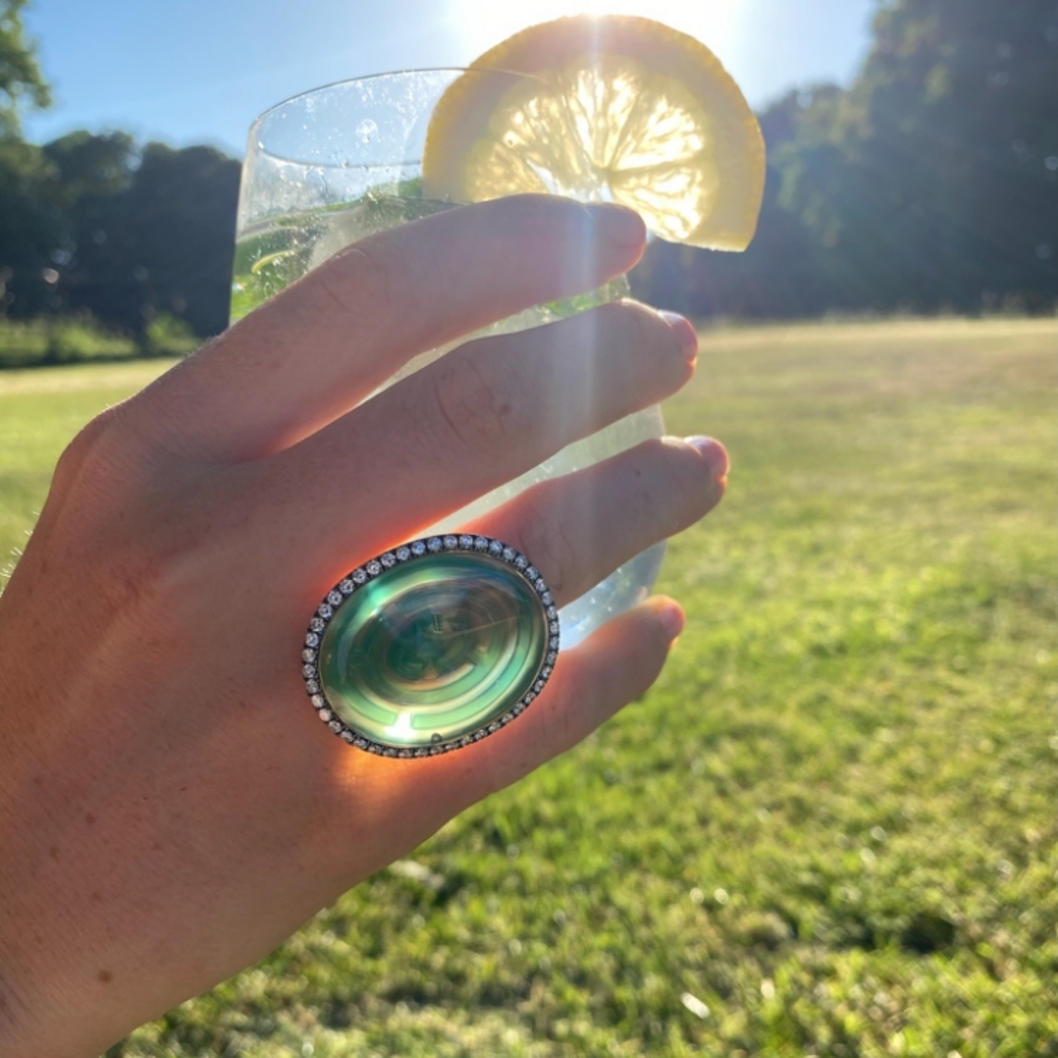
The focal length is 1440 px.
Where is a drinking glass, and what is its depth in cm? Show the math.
Pixel: (371, 193)
Endpoints: (290, 99), (642, 596)
Span in the image = √((642 − 290)² + (596 − 99)²) = 609 px
Actual span ≈ 10.5 cm
Distance = focal length × actual span ÷ span in the image = 1440 × 10.5 ÷ 609 = 24.8 cm
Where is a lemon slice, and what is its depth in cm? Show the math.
Pixel: (604, 129)
Endpoints: (437, 103), (763, 154)
Span in the image = √((763 − 437)² + (154 − 103)²) = 330 px
Actual span ≈ 5.7 cm
Distance = focal length × actual span ÷ span in the image = 1440 × 5.7 ÷ 330 = 24.9 cm
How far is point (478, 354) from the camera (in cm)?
21.9
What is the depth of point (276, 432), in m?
0.21
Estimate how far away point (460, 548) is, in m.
0.21
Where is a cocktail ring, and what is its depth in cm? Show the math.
Pixel: (432, 647)
Endpoints: (310, 698), (550, 593)
Span in the image = √((550 − 310)² + (698 − 593)²) = 262 px
Actual span ≈ 4.0 cm
Distance = focal length × actual span ÷ span in the image = 1440 × 4.0 ÷ 262 = 22.0 cm
